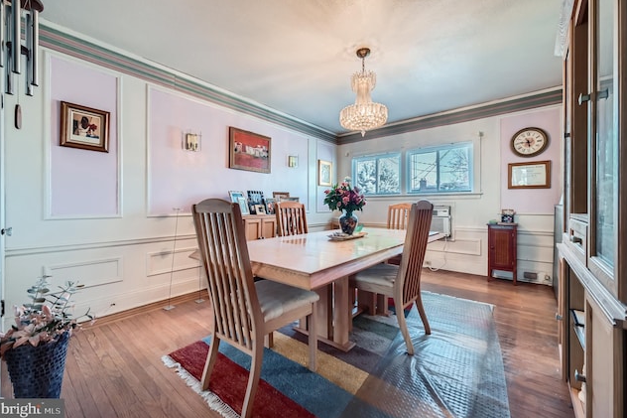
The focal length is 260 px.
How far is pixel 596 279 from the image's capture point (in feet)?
2.67

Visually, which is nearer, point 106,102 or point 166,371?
point 166,371

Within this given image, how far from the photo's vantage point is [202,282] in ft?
10.2

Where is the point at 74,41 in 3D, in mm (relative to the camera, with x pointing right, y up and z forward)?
(-2075, 1455, 2224)

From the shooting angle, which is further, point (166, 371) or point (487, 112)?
point (487, 112)

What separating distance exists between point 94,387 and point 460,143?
15.8ft

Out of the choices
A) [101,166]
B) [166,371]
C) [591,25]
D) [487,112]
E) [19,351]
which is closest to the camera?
[591,25]

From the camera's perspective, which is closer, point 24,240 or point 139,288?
point 24,240

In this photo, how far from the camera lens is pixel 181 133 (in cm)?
295

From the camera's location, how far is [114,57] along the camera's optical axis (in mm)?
2451

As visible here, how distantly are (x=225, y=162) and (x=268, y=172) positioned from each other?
2.43ft

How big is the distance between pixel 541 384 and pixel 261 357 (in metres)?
1.63

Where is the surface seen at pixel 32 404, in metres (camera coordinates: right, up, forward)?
(-1.25, -0.87, 1.14)

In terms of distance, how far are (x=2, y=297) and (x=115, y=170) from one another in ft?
4.06

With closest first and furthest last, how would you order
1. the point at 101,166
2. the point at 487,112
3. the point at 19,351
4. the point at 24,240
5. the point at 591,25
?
the point at 591,25
the point at 19,351
the point at 24,240
the point at 101,166
the point at 487,112

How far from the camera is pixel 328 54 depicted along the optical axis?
251 cm

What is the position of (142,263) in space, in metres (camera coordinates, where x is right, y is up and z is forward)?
(-1.77, -0.56, 2.64)

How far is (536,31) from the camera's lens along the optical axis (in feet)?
7.14

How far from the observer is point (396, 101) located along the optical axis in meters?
3.71

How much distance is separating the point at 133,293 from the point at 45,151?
4.74 ft

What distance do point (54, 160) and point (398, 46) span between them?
3.16 m

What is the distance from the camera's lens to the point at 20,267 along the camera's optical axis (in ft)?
6.54

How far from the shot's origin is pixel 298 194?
14.9 feet
